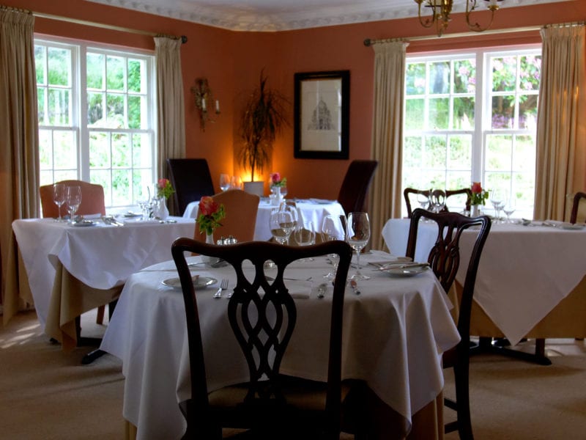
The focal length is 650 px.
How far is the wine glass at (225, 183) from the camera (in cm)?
623.4
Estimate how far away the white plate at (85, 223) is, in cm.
410.9
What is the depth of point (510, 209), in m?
4.547
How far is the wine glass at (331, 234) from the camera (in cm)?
252.1
